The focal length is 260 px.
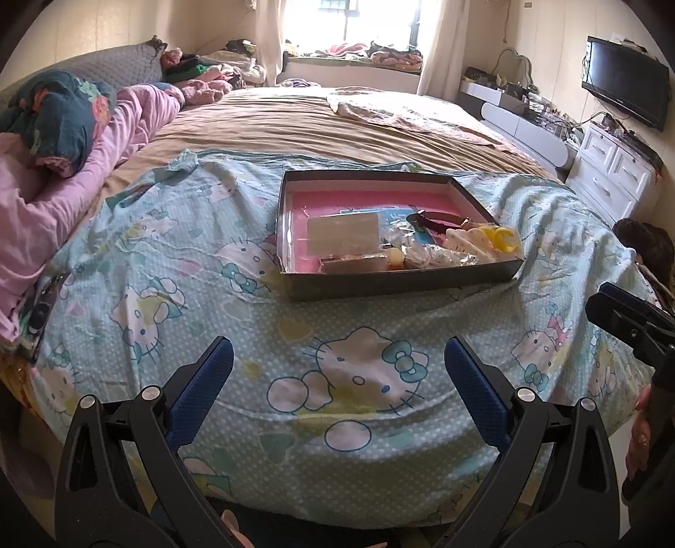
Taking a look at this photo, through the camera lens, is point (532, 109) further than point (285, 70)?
No

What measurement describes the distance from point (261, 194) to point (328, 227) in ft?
0.661

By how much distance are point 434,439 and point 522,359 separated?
133mm

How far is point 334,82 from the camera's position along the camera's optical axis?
2226 millimetres

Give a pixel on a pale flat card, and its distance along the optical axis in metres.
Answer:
(342, 238), 0.242 metres

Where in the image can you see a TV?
(624, 93)

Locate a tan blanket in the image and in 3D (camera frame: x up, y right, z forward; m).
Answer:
(316, 121), at (0.489, -0.066, 0.733)

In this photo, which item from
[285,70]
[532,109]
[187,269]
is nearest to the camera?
[187,269]

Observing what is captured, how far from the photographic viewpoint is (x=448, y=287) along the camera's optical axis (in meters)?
0.281

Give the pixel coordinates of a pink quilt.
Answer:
[50, 198]

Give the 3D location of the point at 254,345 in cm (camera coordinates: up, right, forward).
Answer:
(-6.3, -7.3, 21.4)

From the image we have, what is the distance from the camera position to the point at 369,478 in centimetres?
15.0

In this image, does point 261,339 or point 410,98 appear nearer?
point 261,339

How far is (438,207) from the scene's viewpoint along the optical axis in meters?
0.403

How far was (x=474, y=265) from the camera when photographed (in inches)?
10.09

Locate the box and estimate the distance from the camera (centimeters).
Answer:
[396,280], 25.1 centimeters

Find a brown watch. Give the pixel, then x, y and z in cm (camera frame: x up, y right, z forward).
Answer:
[439, 220], at (8.1, 15.5, 36.7)

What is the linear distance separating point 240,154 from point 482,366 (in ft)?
1.984

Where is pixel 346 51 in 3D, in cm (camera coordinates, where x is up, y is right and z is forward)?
(249.9, 10.7, 212.5)

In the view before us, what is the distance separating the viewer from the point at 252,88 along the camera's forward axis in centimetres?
136.2

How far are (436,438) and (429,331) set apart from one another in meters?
0.102

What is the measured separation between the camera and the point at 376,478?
15.0 centimetres

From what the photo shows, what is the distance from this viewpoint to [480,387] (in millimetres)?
76
